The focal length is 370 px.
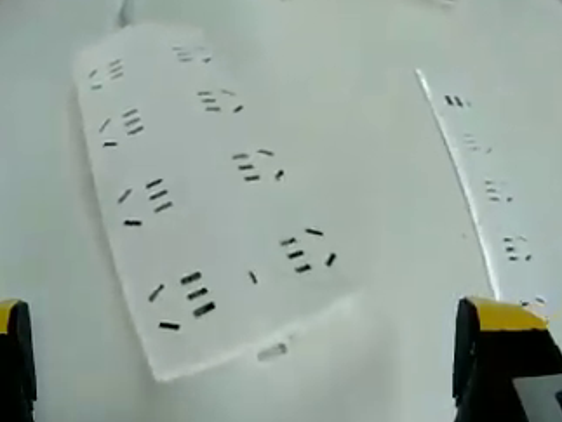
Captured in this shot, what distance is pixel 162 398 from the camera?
13.1cm

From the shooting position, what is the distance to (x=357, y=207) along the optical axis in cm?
19.4

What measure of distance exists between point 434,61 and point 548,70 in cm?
20.4

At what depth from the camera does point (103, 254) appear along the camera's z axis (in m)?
0.16

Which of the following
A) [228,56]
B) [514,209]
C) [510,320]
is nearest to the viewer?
[510,320]

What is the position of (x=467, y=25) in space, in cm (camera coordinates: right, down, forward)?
(22.3, -20.3, 34.7)

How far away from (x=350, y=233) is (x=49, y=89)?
21.2 centimetres

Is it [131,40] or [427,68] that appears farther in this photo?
[427,68]

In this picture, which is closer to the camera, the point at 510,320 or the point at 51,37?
the point at 510,320

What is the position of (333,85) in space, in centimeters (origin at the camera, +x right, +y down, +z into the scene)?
(3.7, -8.6, 24.3)

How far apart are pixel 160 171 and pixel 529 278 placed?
0.708 ft

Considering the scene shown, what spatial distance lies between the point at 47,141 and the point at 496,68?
0.39 m

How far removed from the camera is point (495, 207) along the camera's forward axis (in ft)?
0.69

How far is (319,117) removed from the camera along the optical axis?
0.736 ft

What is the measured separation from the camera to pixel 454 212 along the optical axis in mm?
202

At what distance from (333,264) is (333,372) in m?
0.05

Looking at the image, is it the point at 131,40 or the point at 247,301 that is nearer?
the point at 247,301

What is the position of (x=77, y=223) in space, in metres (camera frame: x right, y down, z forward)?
(-0.099, 0.009, 0.162)

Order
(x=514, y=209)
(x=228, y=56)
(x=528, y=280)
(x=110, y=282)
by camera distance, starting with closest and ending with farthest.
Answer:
(x=110, y=282) → (x=528, y=280) → (x=514, y=209) → (x=228, y=56)

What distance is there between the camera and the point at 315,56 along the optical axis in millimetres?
259

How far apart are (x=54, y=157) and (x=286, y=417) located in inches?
7.03

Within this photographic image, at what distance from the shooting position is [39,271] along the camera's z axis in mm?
145

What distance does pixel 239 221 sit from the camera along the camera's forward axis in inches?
5.59
